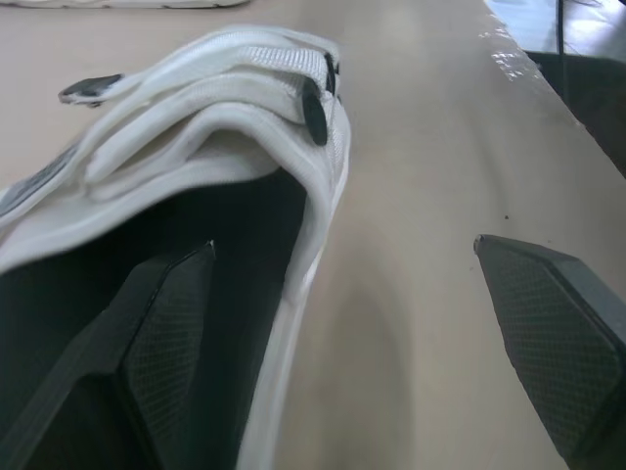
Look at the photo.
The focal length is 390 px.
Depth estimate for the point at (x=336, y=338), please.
It's about 11.8 centimeters away.
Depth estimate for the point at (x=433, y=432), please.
It's about 10.2 centimeters away.
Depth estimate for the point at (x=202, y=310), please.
It's about 9.0 centimeters away.
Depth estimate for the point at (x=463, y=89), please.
It's about 25.1 centimeters away.
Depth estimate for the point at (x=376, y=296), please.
It's about 13.1 centimeters away.
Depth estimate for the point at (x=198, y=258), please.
It's about 8.8 centimeters away.
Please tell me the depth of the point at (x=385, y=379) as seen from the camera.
The point at (x=385, y=379) sits about 11.1 centimeters away.
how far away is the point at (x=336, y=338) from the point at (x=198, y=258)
roughly 5.2 centimeters
